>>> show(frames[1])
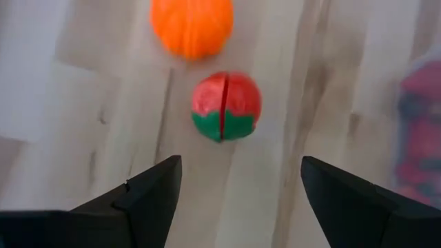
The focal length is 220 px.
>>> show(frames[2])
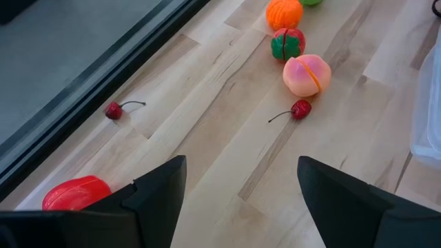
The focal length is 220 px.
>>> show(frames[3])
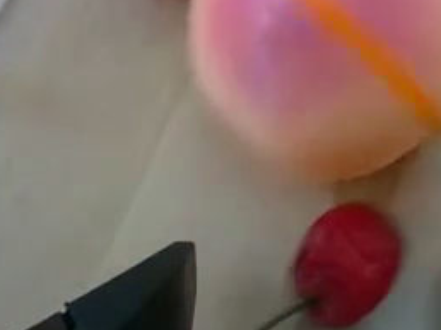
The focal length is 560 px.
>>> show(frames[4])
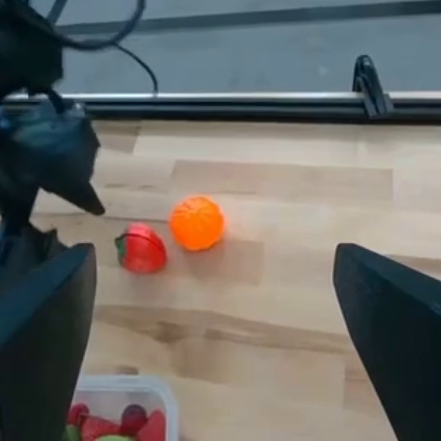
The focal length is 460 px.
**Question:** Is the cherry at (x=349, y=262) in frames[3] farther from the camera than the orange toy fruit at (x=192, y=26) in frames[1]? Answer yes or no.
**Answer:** no

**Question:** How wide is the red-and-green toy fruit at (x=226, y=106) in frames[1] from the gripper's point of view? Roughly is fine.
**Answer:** 4 cm

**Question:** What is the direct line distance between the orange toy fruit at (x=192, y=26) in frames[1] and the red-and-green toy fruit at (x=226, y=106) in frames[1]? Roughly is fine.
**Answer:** 5 cm

